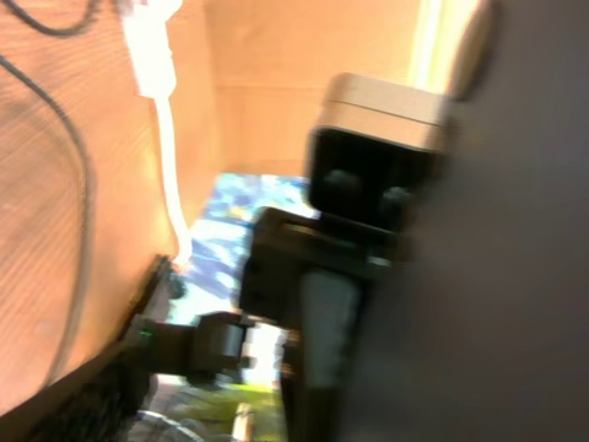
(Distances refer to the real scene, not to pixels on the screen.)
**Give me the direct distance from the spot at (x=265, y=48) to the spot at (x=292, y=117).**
Roughly 15.2 centimetres

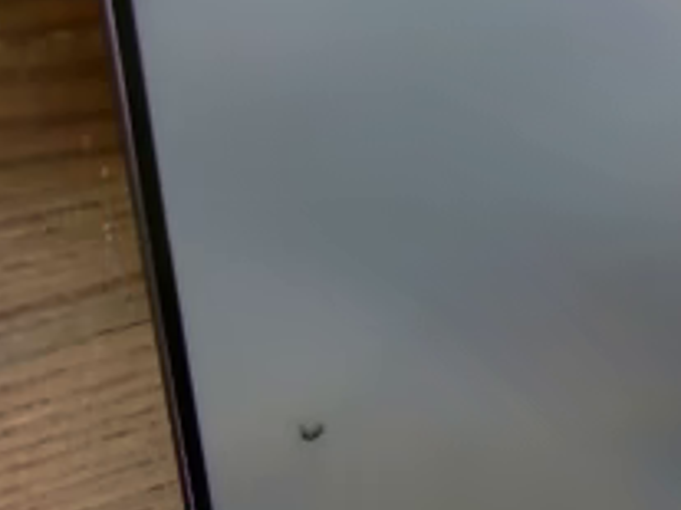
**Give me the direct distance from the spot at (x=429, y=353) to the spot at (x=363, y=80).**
Roughly 1.9 centimetres

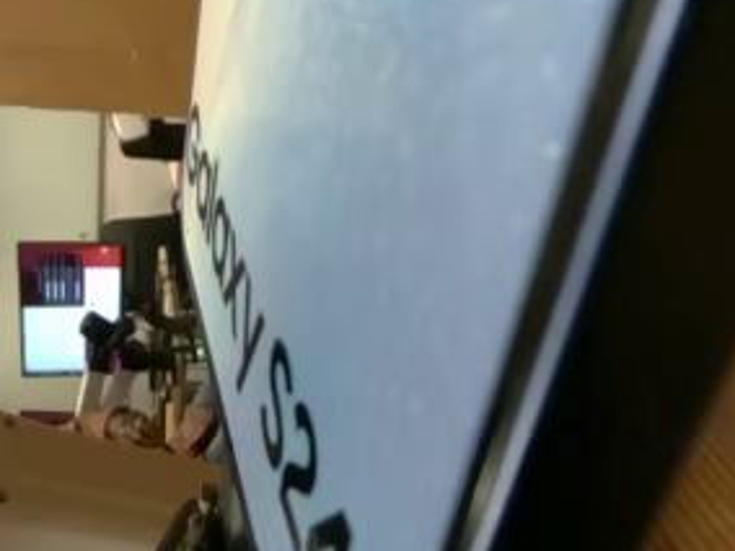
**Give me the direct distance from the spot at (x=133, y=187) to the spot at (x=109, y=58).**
Roughly 257.8 centimetres

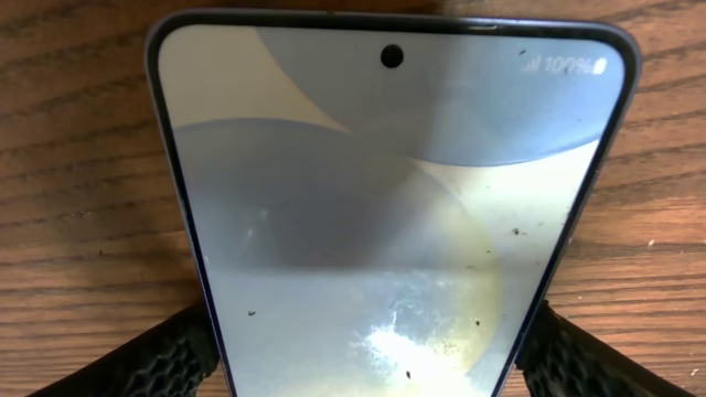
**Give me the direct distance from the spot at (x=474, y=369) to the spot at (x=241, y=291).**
Roughly 6.2 centimetres

